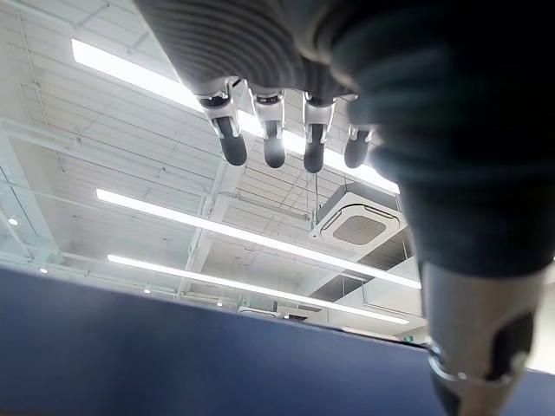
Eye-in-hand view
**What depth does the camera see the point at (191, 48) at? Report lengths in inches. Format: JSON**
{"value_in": 3.0}

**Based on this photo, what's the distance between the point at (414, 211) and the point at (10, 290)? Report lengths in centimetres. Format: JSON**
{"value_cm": 13.4}

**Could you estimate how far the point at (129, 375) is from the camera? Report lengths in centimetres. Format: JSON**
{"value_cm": 9.9}

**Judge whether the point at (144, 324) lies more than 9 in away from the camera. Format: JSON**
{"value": false}

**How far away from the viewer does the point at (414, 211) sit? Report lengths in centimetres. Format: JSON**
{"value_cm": 6.2}

